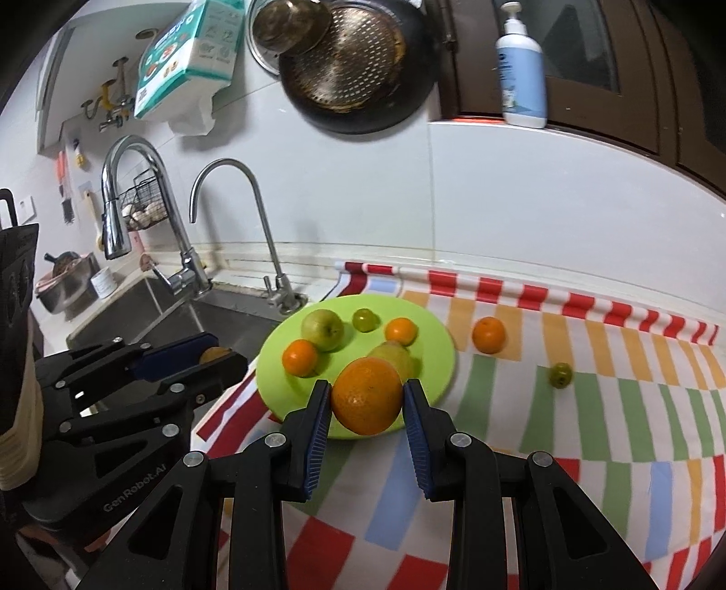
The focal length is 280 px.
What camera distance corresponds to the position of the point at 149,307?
1.833 ft

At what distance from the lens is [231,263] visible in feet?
1.920

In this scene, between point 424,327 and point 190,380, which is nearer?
point 190,380

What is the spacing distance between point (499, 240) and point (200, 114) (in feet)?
1.728

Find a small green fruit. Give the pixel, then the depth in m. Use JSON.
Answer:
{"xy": [561, 373], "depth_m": 0.235}

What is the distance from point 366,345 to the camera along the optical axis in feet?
1.086

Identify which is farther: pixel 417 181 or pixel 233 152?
pixel 233 152

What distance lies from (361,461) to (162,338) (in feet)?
1.541

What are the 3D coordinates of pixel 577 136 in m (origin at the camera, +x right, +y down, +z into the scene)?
(0.267, -0.224, 0.225)

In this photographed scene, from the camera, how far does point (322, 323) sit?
0.305 meters

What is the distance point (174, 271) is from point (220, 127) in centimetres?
46.7

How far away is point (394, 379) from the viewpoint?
10.9 centimetres

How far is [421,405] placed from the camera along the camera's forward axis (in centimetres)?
9.0

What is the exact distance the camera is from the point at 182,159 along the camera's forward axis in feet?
1.565

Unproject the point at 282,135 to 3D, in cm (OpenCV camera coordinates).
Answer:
(-13.7, -28.4, 37.1)

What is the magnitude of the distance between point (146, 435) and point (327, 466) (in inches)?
6.79

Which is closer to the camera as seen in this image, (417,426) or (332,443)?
(417,426)

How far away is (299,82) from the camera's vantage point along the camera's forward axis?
267 mm
